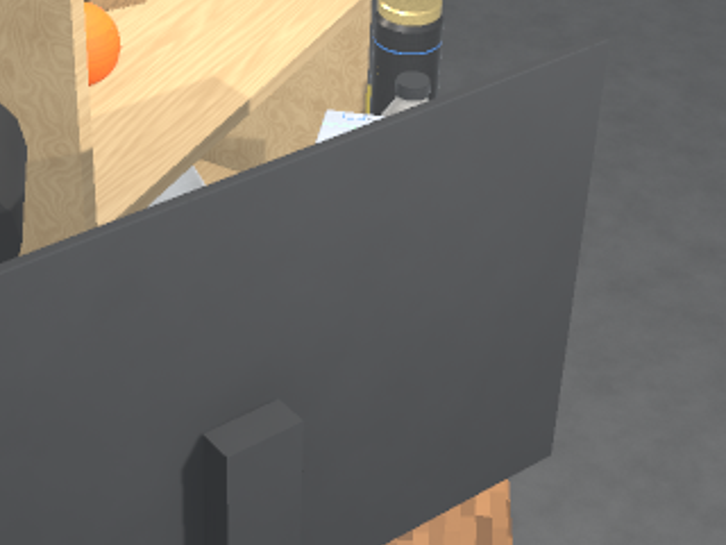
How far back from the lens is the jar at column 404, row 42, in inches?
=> About 70.4 inches.
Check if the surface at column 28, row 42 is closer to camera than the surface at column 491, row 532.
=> Yes.
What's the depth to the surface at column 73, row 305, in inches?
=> About 37.0 inches.
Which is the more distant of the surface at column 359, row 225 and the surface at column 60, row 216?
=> The surface at column 60, row 216.
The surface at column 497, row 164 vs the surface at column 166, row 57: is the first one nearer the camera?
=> Yes.
